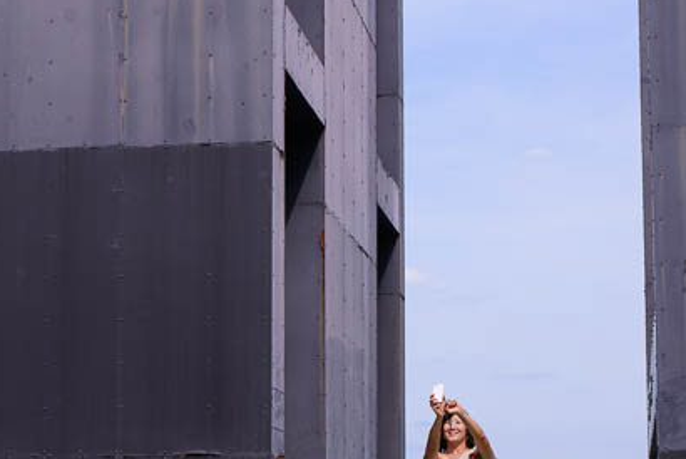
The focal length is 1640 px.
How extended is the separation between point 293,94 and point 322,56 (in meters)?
1.44

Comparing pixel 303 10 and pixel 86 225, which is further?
pixel 303 10

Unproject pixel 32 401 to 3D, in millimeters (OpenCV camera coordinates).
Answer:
(-2574, 1419, 13469)

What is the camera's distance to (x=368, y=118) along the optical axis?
19.8 meters

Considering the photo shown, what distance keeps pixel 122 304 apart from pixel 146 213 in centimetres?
78

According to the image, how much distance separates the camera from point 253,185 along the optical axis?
44.3ft

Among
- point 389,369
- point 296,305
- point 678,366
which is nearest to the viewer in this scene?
point 678,366

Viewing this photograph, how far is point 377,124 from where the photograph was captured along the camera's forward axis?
2192 cm

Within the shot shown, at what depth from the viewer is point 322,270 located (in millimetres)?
15608

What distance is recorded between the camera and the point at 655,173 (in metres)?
13.1

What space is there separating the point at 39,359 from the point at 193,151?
2.15 metres

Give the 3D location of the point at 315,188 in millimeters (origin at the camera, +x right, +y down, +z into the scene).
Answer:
(-268, -395, 15922)

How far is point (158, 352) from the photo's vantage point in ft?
43.9

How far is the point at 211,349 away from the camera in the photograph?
524 inches

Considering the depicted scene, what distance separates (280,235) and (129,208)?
1.27m

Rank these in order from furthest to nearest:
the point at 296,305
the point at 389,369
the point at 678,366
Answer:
1. the point at 389,369
2. the point at 296,305
3. the point at 678,366

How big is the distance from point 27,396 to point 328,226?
3.85 meters

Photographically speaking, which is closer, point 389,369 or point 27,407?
point 27,407

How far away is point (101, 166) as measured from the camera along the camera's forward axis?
44.9 ft

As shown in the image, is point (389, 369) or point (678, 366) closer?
point (678, 366)

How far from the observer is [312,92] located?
50.7ft

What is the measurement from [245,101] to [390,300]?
8677mm

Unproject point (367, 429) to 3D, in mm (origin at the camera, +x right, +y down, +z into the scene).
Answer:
(277, 2272, 18585)
